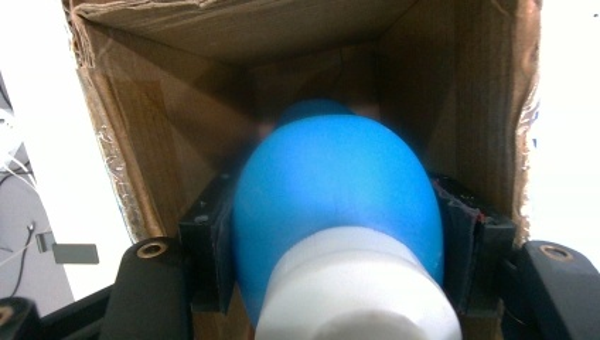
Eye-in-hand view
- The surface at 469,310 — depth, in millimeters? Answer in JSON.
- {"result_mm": 77}
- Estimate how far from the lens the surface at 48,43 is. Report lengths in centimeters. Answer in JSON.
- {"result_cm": 25.0}
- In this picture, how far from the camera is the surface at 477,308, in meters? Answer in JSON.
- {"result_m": 0.076}
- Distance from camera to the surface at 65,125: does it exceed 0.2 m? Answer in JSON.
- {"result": true}
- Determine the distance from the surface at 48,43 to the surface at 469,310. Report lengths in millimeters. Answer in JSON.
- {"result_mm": 333}
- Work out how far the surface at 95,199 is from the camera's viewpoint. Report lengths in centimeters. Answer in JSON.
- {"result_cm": 28.6}
